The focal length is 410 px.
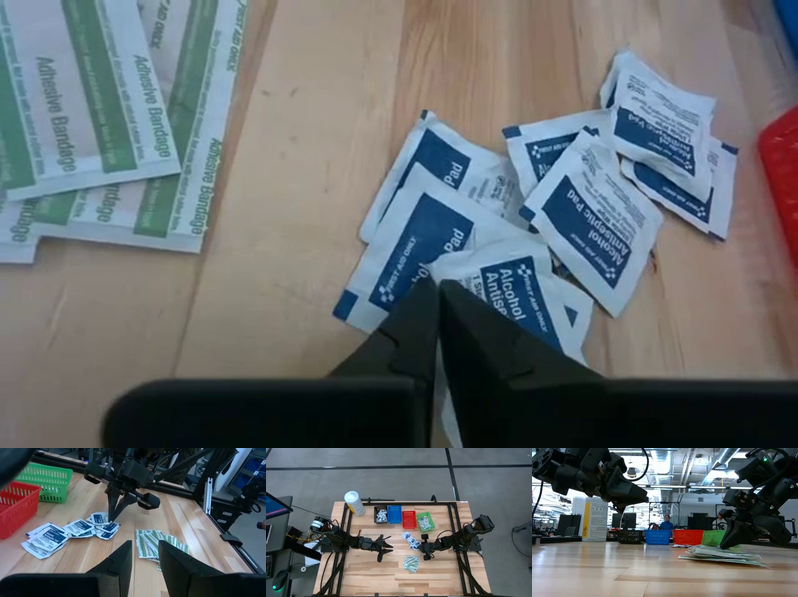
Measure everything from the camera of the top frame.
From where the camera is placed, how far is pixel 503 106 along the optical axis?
0.150 metres

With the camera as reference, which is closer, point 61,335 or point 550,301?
point 61,335

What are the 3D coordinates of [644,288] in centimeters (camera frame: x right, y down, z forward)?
(8.5, 2.2, 14.0)

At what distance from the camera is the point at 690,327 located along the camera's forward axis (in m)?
0.140

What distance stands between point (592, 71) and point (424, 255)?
0.390ft

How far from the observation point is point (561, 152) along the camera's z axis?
0.147 metres

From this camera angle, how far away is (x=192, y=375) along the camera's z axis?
0.304 ft

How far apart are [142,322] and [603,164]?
0.156 meters

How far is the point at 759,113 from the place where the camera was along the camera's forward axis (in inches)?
7.82

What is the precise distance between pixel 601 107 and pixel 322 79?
0.374 ft

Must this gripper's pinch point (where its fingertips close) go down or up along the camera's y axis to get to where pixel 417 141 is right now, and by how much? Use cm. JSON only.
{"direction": "up", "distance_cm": 4.6}

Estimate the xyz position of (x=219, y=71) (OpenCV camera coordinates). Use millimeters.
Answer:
(-54, -46, 120)

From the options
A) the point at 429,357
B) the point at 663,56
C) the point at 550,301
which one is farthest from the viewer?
the point at 663,56

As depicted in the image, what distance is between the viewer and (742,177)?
0.582 ft

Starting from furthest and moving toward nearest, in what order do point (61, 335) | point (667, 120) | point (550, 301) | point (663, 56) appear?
point (663, 56) > point (667, 120) > point (550, 301) > point (61, 335)

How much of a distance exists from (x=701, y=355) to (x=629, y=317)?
3.0 cm

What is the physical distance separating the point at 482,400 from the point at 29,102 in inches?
4.82

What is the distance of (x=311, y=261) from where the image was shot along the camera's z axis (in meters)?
0.110

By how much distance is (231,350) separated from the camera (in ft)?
0.317

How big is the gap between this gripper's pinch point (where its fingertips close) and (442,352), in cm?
1.8

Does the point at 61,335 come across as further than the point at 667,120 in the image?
No

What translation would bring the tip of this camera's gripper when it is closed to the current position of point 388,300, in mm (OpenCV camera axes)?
(-14, 2, 2)

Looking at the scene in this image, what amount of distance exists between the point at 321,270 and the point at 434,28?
10.4cm

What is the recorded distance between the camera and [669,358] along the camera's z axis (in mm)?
133

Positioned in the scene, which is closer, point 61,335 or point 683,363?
point 61,335

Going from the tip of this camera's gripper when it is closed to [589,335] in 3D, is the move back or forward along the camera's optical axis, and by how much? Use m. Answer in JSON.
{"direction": "forward", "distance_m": 0.018}

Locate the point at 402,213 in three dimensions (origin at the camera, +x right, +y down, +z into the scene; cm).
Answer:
(0.1, -0.4, 12.0)
